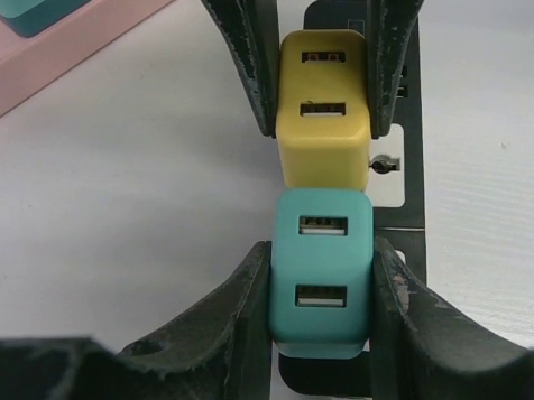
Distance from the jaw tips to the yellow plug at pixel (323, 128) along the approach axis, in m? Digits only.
0.013
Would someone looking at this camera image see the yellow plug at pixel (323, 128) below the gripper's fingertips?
no
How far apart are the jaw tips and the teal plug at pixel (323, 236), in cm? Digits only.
2.8
